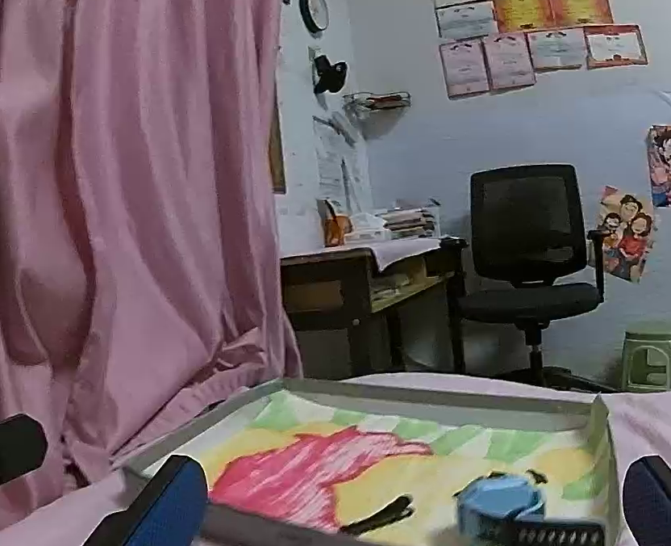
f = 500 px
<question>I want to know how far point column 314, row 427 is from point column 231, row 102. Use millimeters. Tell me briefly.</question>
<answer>Between point column 314, row 427 and point column 231, row 102, the distance is 866 mm.</answer>
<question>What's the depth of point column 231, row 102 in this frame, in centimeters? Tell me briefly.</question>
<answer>Point column 231, row 102 has a depth from the camera of 110.8 cm.</answer>
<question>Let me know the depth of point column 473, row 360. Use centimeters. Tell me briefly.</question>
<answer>Point column 473, row 360 sits 219.2 cm from the camera.</answer>
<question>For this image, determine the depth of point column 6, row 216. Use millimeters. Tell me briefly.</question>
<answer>In camera coordinates, point column 6, row 216 has a depth of 537 mm.</answer>
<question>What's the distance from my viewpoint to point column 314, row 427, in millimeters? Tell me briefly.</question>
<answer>From the viewpoint of this photo, point column 314, row 427 is 486 mm away.</answer>
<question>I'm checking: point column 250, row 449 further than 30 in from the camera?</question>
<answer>No.</answer>
